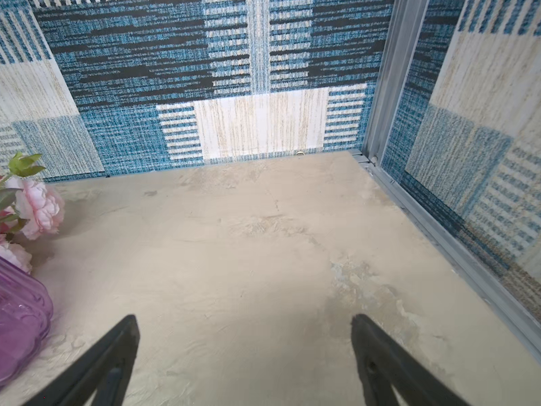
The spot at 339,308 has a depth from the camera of twenty-four centimetres.
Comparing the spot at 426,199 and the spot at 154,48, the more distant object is the spot at 426,199.
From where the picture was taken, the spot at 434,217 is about forty centimetres away.
